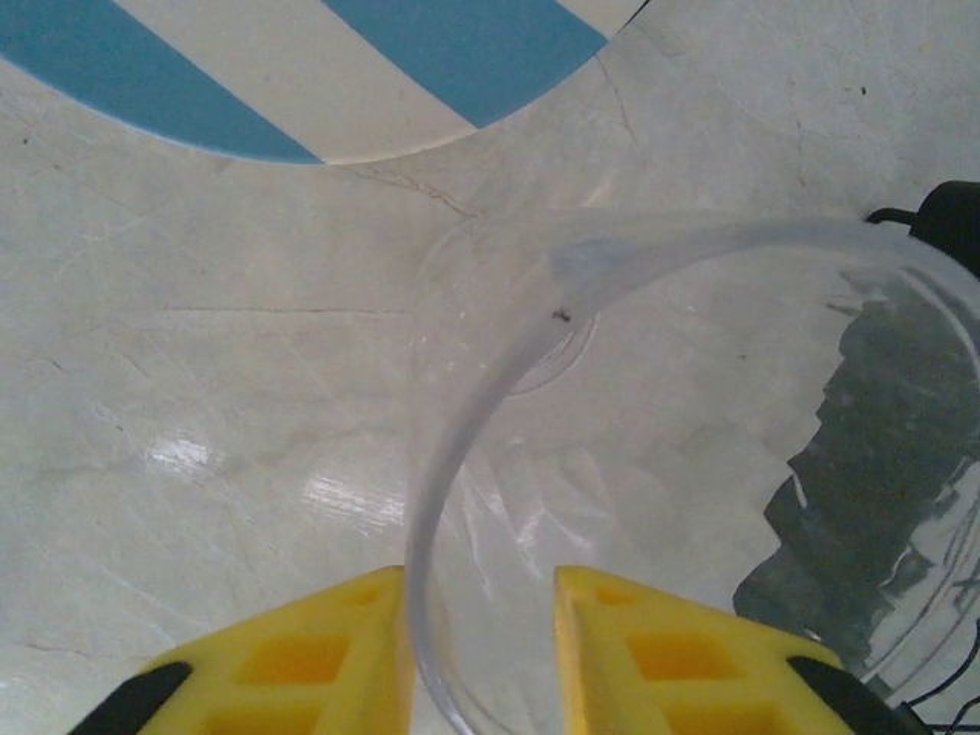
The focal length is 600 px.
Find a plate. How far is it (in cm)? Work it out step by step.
Pixel: (352, 62)
Endpoints: (42, 81), (561, 81)
Span in the image = 561 - 42 = 519 px
True span ≈ 11.4 cm
Distance = focal length · true span / span in the image = 600 · 11.4 / 519 = 13.2 cm
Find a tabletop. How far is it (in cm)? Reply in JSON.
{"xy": [184, 383], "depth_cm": 20.0}
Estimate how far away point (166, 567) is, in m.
0.227
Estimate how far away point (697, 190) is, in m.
0.197
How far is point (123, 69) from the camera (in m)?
0.130
